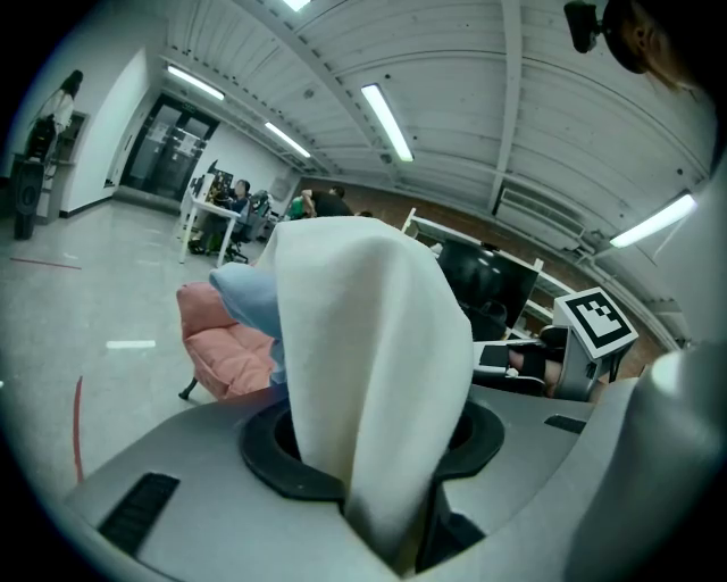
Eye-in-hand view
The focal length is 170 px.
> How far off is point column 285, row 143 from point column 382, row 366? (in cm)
roughly 503 cm
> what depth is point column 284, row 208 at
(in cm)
roughly 466 cm
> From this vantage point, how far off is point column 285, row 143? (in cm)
roughly 311 cm
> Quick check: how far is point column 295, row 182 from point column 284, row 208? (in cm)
roughly 86 cm
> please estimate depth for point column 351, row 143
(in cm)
roughly 275 cm
